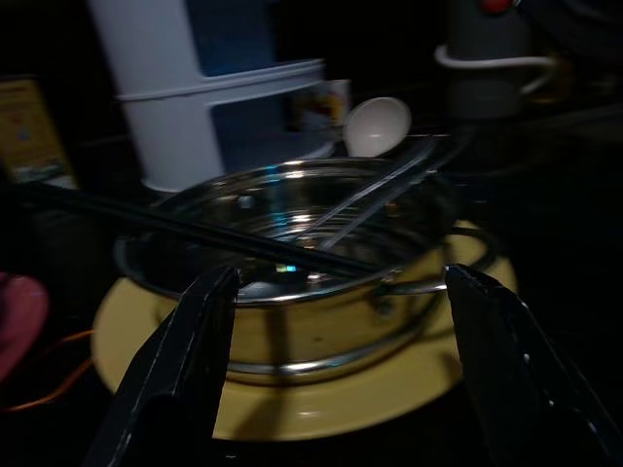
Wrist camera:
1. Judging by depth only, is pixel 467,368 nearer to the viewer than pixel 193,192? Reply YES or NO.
YES
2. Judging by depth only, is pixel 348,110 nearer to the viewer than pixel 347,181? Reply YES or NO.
NO
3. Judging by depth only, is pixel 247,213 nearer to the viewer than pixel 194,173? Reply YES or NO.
YES
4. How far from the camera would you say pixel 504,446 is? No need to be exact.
7 centimetres
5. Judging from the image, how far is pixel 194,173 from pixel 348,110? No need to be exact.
26 centimetres
